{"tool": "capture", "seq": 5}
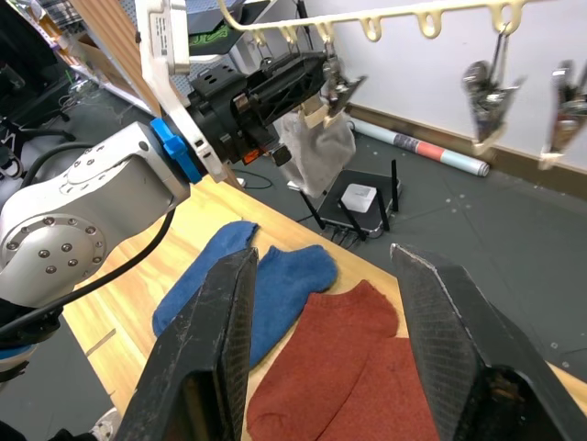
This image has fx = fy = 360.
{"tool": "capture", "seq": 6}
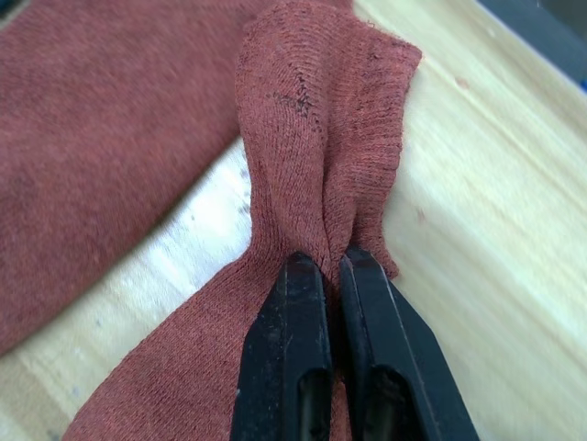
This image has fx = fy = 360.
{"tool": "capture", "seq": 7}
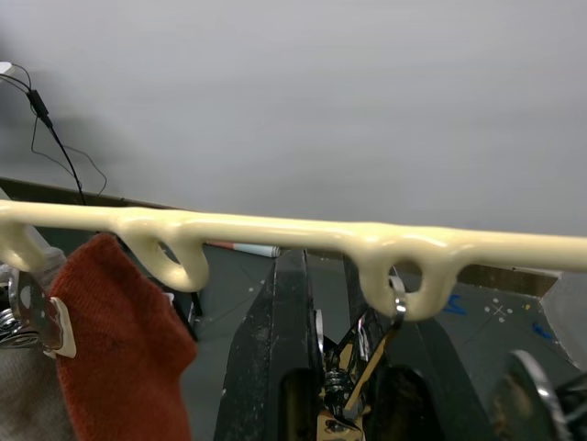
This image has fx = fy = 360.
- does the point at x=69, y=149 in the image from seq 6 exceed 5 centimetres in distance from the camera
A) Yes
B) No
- A
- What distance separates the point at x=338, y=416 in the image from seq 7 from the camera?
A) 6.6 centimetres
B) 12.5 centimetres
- A
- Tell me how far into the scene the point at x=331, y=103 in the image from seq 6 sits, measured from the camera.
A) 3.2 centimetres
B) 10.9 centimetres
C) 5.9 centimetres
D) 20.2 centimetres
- B
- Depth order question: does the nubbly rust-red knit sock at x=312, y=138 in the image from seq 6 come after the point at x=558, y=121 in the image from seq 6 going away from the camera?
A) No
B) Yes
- A
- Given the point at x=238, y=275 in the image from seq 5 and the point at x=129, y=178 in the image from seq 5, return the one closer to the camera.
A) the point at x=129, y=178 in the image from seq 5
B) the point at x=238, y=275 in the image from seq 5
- B
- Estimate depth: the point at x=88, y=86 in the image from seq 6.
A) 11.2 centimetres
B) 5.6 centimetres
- A
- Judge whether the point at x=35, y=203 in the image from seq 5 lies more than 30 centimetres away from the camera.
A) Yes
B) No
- B
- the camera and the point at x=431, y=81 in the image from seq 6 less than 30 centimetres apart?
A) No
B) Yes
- B
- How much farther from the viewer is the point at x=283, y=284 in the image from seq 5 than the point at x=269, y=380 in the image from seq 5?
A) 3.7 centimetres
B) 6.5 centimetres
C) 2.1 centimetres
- B
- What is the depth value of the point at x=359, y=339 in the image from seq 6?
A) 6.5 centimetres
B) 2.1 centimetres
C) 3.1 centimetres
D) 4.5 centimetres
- A
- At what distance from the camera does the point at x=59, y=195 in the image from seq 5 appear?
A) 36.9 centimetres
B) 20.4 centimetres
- B
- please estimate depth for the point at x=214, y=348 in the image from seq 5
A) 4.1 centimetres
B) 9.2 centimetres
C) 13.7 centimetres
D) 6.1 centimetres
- D
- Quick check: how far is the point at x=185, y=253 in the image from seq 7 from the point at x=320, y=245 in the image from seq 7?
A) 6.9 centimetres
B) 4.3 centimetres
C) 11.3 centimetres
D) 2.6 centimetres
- D
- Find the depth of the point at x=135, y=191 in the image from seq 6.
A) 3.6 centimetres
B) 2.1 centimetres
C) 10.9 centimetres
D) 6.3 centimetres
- C
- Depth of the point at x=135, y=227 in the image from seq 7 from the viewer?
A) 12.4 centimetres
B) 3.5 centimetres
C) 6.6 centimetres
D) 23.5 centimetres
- C
